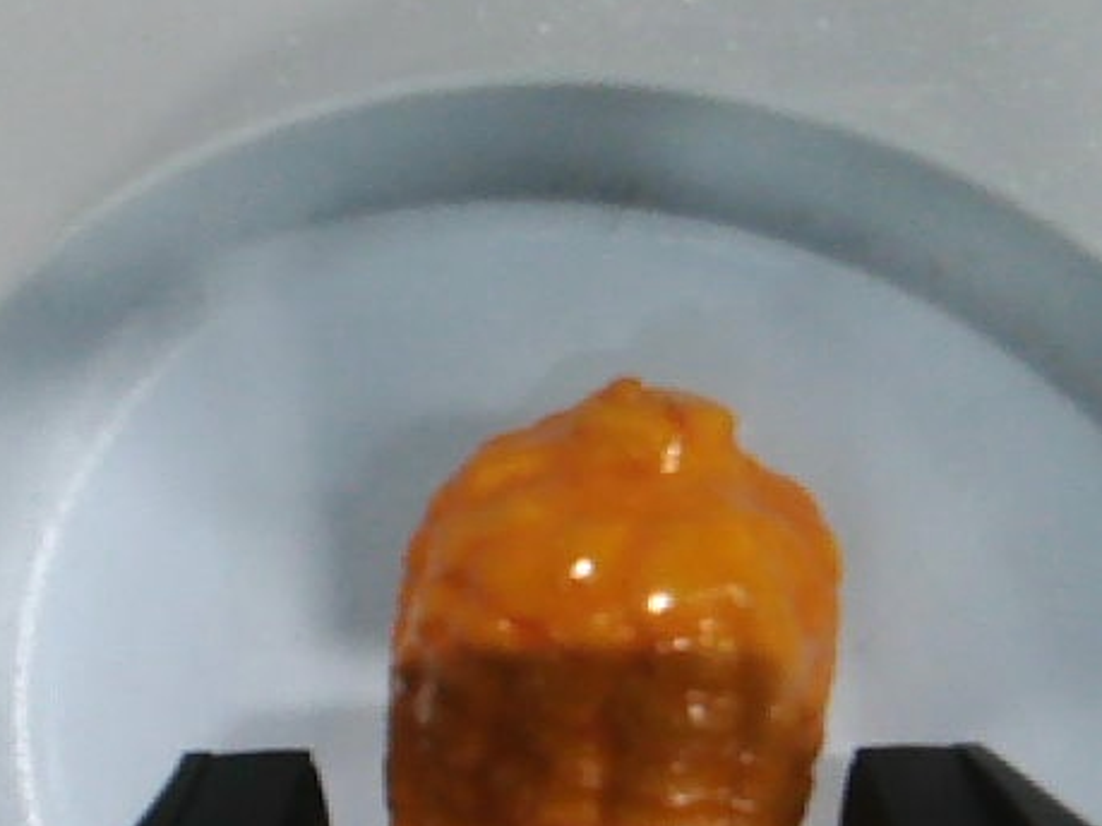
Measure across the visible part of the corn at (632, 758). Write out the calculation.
Real size ≈ 4.1 cm
Edges: (391, 746), (810, 768)
Size in the image = √((810 - 391)² + (768 - 746)²) = 420 px
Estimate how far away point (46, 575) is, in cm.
14.9
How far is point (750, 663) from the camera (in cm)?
10.6
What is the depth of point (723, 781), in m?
0.108
